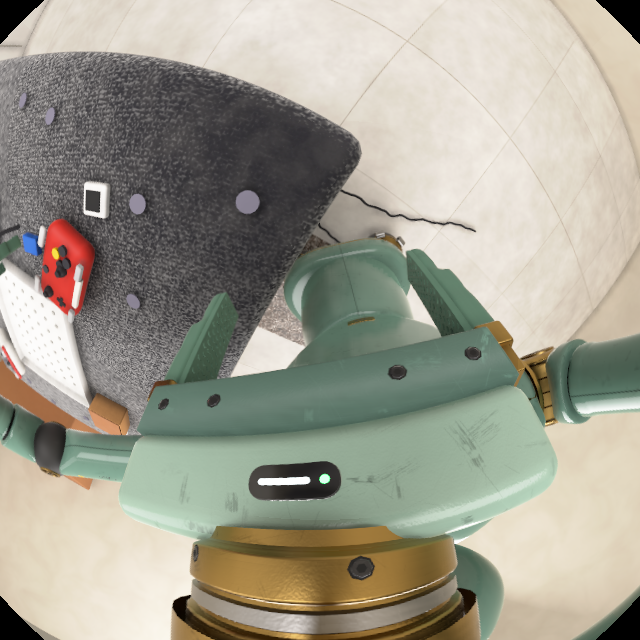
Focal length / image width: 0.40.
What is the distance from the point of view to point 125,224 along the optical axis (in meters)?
0.262

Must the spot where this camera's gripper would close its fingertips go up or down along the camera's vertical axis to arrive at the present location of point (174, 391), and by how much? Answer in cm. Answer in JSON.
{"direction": "down", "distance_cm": 4.5}

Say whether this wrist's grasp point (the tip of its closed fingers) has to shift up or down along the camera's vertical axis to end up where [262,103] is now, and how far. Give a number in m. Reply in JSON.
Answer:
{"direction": "up", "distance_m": 0.209}

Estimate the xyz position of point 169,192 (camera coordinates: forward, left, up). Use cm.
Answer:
(24.7, 18.4, 15.6)

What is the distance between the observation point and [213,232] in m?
0.284

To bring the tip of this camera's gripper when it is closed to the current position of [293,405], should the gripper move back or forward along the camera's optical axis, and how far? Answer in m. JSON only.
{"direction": "back", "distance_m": 0.092}

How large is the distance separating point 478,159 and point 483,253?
0.464 m

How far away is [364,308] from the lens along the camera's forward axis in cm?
59.8

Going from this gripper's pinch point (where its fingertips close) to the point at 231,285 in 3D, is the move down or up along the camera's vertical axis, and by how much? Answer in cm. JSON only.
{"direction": "up", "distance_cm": 2.6}

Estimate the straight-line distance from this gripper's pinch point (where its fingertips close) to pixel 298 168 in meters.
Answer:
0.173

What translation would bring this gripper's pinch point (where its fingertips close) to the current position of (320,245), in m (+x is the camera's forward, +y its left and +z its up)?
(0.881, -0.004, 0.290)

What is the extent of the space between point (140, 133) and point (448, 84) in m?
1.074

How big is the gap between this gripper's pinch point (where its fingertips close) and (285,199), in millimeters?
167

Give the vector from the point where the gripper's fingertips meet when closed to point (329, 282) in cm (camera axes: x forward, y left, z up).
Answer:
(56.0, -2.9, 8.4)

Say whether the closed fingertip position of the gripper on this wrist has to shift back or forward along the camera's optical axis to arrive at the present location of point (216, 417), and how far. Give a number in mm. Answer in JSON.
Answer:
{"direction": "back", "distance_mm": 91}

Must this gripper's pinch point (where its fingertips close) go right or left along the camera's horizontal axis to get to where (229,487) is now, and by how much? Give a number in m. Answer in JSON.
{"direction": "left", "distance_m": 0.017}

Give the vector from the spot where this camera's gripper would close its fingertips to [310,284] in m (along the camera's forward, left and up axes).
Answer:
(0.649, 0.028, 0.091)

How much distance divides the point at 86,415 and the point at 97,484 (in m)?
1.883

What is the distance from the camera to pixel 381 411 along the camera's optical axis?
0.052 metres

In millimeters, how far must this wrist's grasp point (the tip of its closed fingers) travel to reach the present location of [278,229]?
168
